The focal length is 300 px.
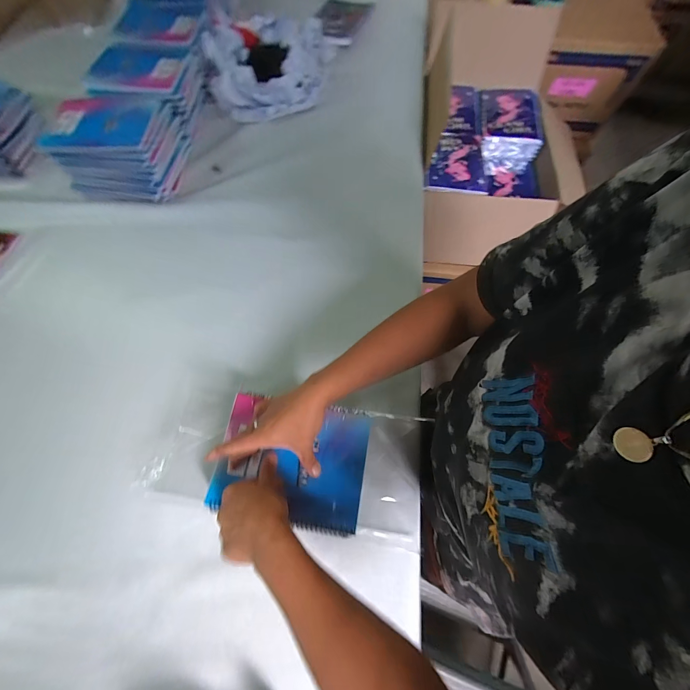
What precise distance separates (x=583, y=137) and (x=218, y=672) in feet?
5.894

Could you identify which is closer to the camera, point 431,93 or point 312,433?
point 312,433

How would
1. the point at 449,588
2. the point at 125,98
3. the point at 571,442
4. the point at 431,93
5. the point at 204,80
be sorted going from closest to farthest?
1. the point at 571,442
2. the point at 449,588
3. the point at 125,98
4. the point at 204,80
5. the point at 431,93

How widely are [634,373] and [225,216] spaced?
2.174 feet

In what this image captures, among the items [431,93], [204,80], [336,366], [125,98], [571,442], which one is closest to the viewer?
[571,442]

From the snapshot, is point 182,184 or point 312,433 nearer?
point 312,433

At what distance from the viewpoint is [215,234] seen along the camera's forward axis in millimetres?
609

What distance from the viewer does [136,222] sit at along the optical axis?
630 mm

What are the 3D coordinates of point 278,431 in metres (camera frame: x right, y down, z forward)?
(-0.079, 0.104, 0.360)

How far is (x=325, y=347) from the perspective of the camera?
1.731 feet

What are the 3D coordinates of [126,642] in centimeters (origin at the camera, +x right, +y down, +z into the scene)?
(-28.0, 38.0, 38.3)

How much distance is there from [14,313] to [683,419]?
2.906 ft

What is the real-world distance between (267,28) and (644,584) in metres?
1.146

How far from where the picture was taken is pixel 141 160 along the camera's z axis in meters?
0.572

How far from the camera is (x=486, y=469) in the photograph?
0.844 feet

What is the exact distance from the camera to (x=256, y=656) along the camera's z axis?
0.374 meters

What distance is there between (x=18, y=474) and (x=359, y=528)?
52.4cm

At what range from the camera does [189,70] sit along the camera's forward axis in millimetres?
694

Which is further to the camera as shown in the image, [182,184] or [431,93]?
[431,93]

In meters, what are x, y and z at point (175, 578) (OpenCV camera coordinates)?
(-0.230, 0.316, 0.406)

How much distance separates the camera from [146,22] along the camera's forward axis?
78.0 cm

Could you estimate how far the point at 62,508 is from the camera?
1.425ft

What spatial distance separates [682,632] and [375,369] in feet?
0.869
